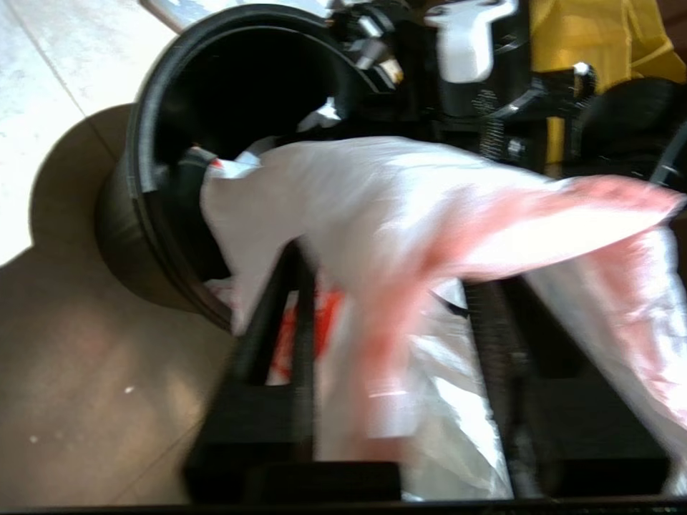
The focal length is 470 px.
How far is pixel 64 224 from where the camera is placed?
48.2 cm

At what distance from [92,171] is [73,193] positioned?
0.106 ft

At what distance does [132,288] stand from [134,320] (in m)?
0.037

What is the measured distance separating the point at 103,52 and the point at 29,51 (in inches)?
2.72

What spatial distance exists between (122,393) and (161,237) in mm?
359

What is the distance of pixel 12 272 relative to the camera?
0.450 meters

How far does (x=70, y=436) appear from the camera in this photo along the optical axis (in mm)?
465

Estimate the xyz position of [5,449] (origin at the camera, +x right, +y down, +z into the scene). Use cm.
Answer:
(-31.5, 17.9, 43.2)

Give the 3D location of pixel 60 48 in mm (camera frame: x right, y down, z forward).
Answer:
(-292, -215, 481)

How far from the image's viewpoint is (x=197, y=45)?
219 millimetres

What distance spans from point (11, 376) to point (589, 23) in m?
0.655

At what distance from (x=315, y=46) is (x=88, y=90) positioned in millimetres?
344

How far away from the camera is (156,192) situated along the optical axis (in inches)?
7.76

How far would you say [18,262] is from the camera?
455 mm

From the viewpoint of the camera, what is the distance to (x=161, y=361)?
0.526 m

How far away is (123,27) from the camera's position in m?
0.519

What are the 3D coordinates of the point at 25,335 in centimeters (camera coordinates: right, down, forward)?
(-30.9, 7.5, 45.1)

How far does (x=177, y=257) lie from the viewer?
21.9 centimetres
